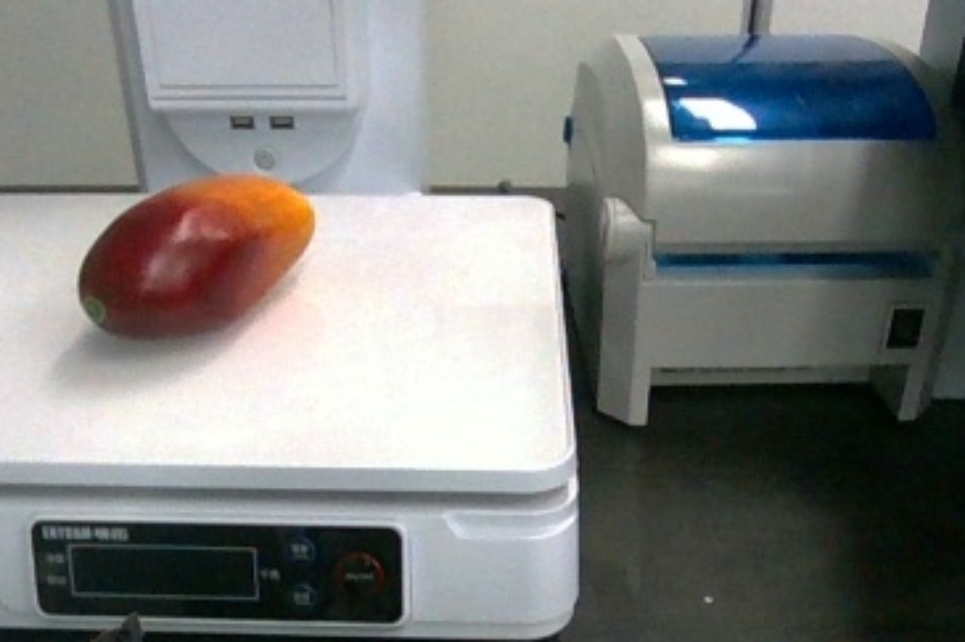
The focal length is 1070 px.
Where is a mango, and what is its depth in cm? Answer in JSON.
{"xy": [196, 252], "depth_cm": 42.0}
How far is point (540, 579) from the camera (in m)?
0.382
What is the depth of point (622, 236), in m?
0.500
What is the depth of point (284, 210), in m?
0.465
